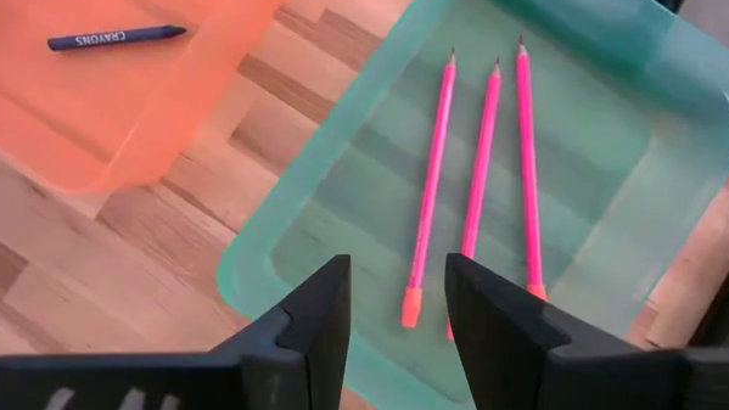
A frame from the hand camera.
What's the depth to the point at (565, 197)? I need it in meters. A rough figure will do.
I'd estimate 0.27 m.

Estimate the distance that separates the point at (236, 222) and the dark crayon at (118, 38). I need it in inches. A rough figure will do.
Best guess: 6 in.

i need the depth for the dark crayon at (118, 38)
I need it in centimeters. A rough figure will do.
I'd estimate 26 cm.

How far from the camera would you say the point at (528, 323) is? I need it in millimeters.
Looks like 67 mm.

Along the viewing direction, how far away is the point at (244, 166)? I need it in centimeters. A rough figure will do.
It's 26 cm away.

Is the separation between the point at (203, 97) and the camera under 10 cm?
No.

